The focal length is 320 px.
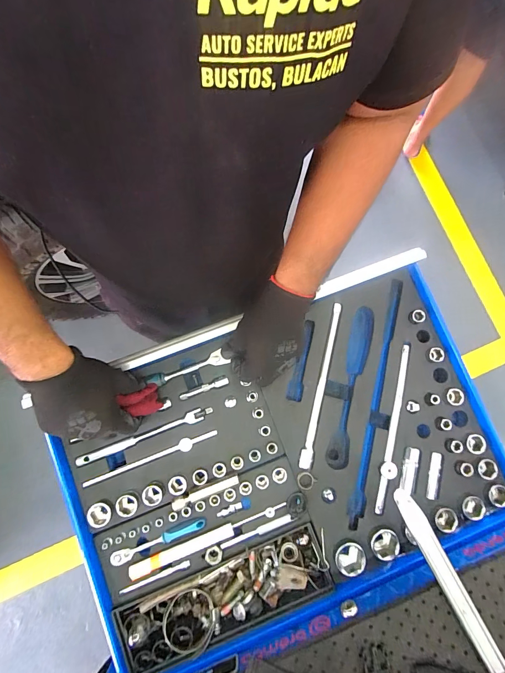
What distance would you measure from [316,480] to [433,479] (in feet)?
0.588

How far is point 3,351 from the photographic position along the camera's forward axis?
0.315 metres

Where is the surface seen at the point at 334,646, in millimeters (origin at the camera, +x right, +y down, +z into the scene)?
(92, 351, 359)

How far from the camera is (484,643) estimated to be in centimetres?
36.3

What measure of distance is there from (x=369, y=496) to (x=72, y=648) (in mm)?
1470

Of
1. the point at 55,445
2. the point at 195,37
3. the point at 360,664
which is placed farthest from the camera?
the point at 55,445

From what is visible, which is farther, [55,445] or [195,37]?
[55,445]

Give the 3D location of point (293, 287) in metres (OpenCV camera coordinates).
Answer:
(0.048, -0.057, 0.370)

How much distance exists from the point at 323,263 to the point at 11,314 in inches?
12.96

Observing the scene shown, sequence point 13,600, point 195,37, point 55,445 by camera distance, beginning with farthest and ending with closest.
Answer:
1. point 13,600
2. point 55,445
3. point 195,37

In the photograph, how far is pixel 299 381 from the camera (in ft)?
1.563

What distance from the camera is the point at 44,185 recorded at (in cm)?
20.4

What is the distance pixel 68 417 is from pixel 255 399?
0.765 ft

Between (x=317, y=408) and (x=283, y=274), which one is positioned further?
(x=317, y=408)

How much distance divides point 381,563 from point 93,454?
16.89 inches

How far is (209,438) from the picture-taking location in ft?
1.487

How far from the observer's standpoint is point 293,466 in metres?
0.458

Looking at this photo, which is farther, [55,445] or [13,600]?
[13,600]

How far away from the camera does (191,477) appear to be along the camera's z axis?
1.440 ft

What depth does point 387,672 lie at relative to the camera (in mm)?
355

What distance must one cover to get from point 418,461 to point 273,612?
0.292 metres

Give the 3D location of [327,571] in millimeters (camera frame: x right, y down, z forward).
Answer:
(102, 322, 433)

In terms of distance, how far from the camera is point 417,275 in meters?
0.495
